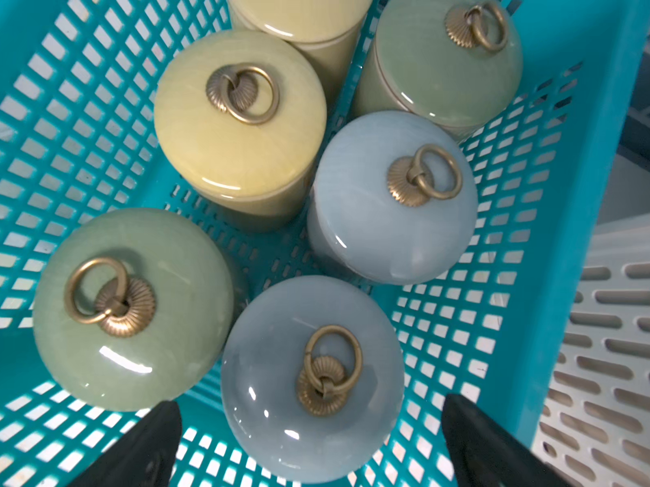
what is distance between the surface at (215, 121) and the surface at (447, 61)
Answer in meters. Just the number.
0.123

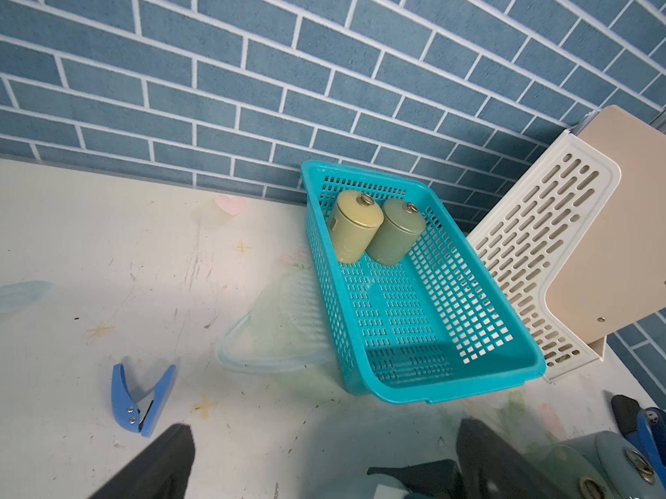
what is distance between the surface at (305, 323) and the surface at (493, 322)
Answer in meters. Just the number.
0.262

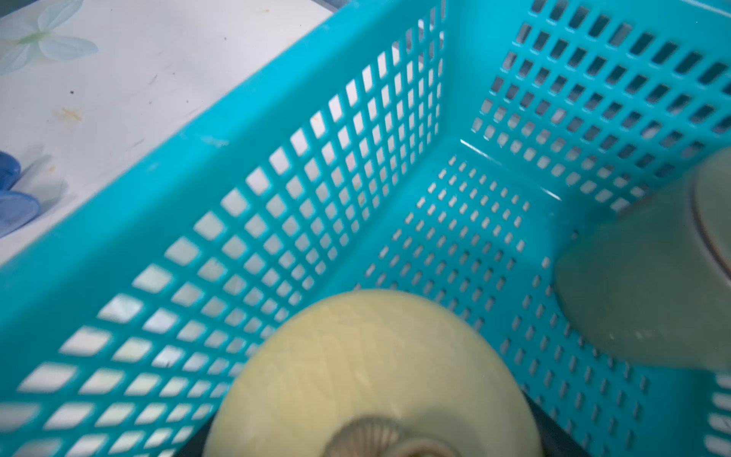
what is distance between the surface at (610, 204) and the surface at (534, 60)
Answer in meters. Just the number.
0.104

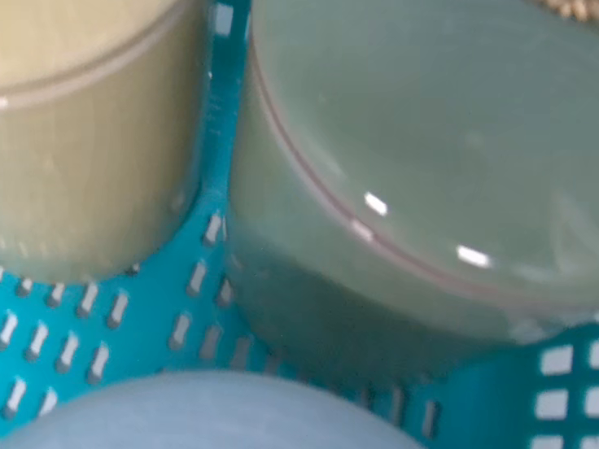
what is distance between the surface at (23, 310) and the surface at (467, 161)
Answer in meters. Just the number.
0.120

